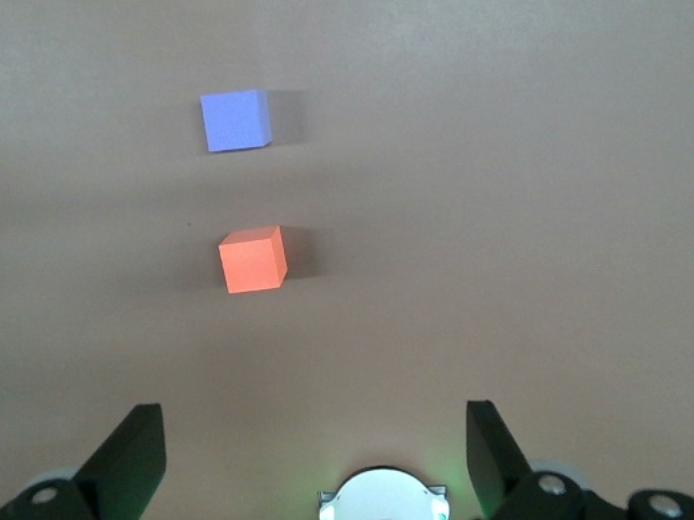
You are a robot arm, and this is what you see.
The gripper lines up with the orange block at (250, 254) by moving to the left.
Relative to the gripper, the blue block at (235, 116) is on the left.
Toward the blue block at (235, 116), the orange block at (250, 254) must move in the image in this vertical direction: up.
